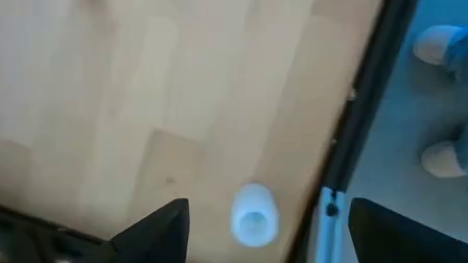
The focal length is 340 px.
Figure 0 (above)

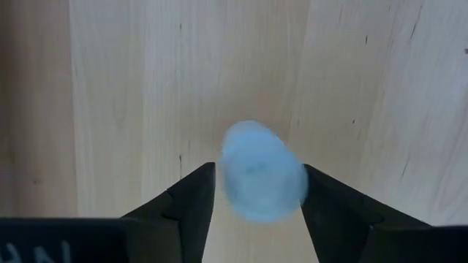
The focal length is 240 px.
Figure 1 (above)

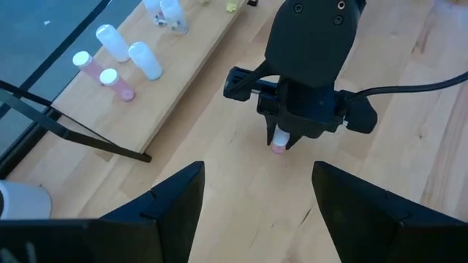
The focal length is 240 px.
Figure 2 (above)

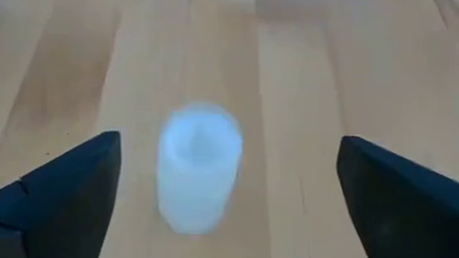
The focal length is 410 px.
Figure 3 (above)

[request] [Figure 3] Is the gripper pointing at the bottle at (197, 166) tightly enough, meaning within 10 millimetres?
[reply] No.
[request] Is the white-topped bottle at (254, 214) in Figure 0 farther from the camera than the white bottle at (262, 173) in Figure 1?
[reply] Yes.
